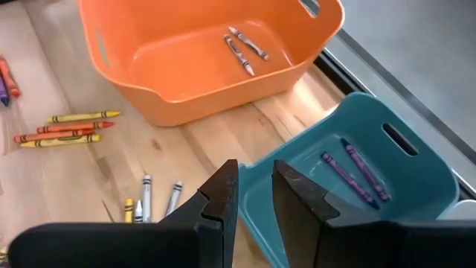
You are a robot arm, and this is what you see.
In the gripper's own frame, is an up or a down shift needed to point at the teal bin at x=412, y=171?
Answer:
Shift down.
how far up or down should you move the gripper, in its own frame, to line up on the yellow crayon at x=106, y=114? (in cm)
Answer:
It's 3.5 centimetres down.
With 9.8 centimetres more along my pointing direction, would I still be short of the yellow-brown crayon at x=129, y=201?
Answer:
yep
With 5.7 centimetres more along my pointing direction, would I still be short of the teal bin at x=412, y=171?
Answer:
yep
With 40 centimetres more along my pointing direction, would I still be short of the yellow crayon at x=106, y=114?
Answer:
nope
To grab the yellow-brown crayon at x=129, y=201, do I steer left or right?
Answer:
Left, I think.
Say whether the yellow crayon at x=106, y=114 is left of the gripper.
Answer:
yep
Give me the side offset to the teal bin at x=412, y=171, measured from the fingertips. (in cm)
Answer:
It's 18.6 centimetres right.
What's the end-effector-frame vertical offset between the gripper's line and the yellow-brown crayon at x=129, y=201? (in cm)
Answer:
Go 11.4 centimetres down.
